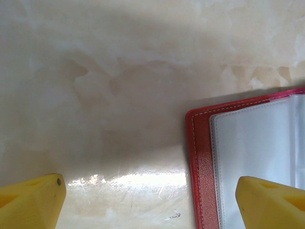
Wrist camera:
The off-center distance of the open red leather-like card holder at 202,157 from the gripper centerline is 33 millimetres to the right.
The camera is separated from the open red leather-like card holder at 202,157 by 118 millimetres.
